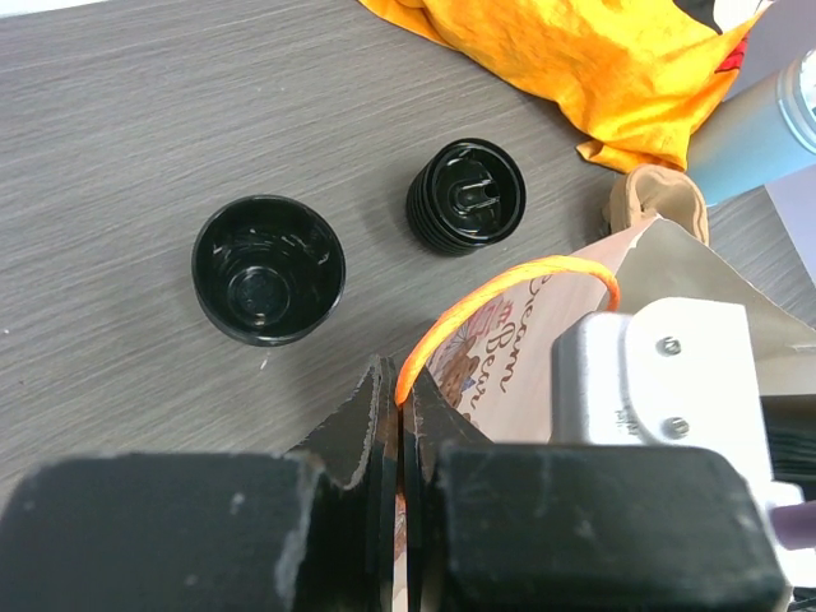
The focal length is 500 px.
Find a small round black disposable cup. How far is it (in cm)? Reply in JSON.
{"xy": [268, 255], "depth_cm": 36.1}
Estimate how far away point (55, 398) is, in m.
0.350
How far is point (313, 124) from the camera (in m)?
0.453
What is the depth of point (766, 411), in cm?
17.1
